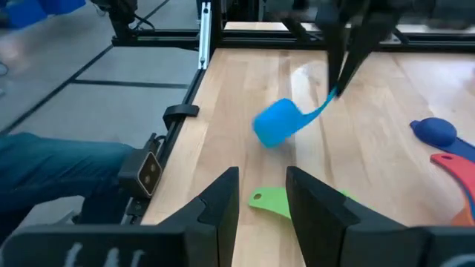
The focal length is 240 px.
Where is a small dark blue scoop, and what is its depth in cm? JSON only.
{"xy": [434, 130], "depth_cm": 34.6}
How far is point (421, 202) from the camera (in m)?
0.285
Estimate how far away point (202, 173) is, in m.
0.328
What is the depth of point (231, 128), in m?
0.391
